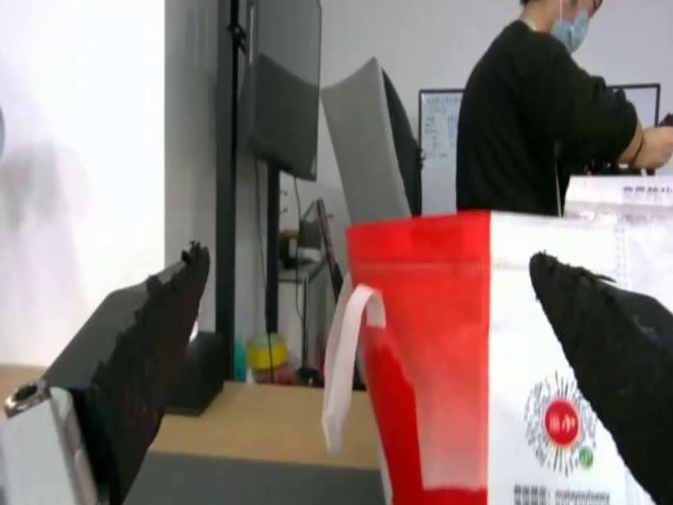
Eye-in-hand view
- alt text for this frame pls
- A red and white bag with a white handle sits between two black gripper fingers in a workspace.
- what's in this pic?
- A gripper's view of a red and white bag on a table, with a masked person in black and some screens in the background.
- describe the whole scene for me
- A red and white bag with a pale strap handle stands between the black fingers of a gripper, over a wooden surface with a dark grey area in front. Behind it are a monitor on a black stand, a grey panel and a roll of yellow tape. A person in a black top and a blue face mask is standing at the back right, near some whiteboards or screens.
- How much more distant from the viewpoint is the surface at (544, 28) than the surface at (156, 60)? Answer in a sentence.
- The front-to-back separation from the surface at (156, 60) back to the surface at (544, 28) is 14.0 inches.
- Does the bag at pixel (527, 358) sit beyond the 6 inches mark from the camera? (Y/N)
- Y.
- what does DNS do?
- It translates domain names into IP addresses so computers can find each other.
